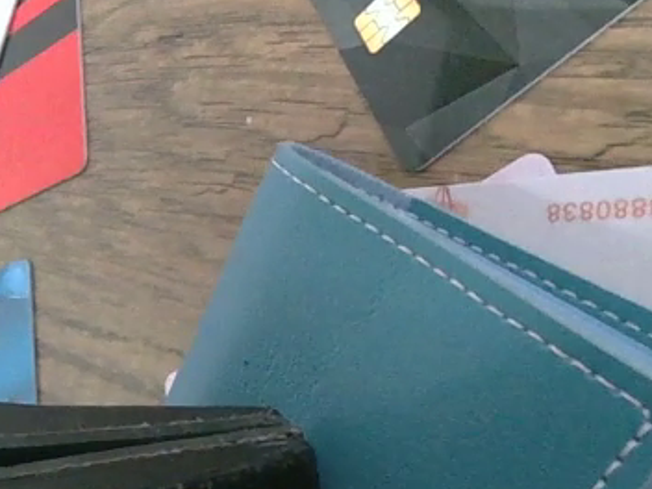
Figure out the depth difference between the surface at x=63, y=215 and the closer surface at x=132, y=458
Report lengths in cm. 9.3 centimetres
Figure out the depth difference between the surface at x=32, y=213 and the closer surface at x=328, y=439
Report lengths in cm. 8.3 centimetres
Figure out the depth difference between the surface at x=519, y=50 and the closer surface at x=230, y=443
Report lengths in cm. 2.4 centimetres
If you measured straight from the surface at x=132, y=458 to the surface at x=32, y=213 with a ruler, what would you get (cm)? 11.7 centimetres
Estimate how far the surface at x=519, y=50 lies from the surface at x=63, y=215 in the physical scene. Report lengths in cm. 11.3 centimetres
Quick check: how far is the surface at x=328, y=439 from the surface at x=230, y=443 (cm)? 1.5 centimetres
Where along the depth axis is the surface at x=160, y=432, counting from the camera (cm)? 8.7 centimetres
